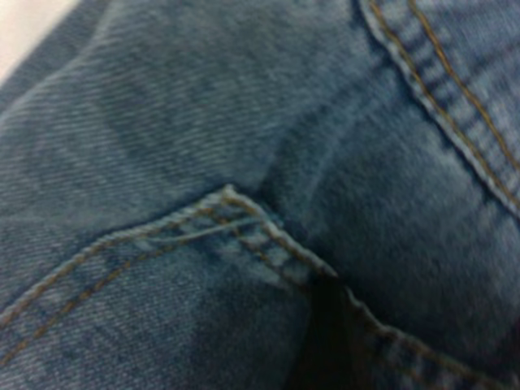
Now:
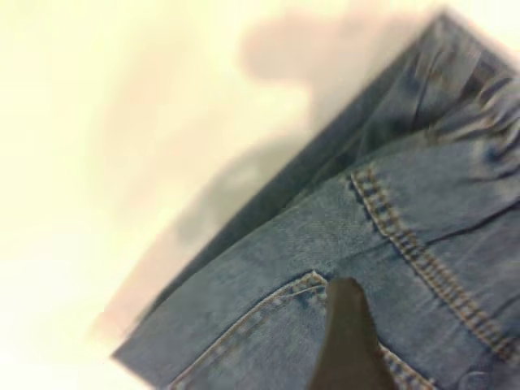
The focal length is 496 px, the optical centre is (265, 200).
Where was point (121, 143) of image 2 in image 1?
out of view
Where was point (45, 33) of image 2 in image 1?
out of view
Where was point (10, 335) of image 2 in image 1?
out of view
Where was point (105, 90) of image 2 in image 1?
out of view
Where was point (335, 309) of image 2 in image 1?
on the gripper
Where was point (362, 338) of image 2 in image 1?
on the gripper
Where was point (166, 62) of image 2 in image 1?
out of view
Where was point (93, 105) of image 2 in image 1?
out of view
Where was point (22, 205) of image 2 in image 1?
out of view
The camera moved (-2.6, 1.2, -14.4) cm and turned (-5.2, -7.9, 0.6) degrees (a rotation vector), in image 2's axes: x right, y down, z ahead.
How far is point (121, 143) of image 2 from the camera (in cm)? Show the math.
Match in image 1: out of view, so can't triangulate
Depth by eye ≈ 32.9 cm
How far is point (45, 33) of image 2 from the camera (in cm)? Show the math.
Match in image 1: out of view, so can't triangulate
Depth by eye ≈ 32.1 cm
